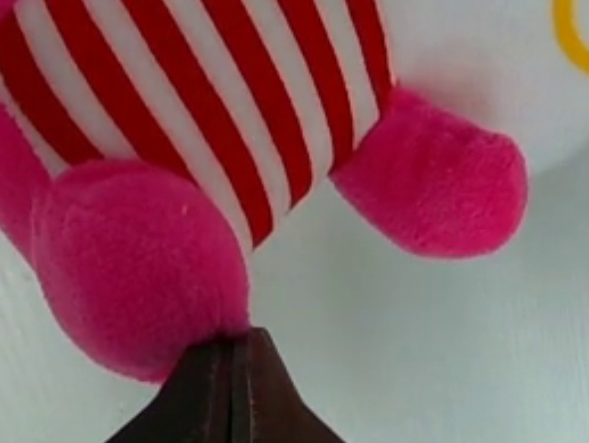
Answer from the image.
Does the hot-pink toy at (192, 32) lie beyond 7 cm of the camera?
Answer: yes
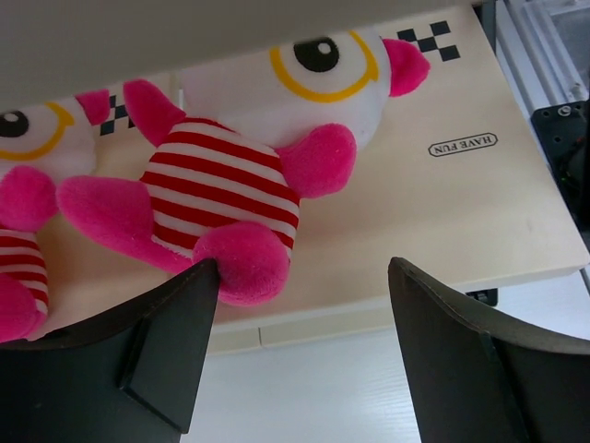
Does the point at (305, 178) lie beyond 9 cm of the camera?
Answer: yes
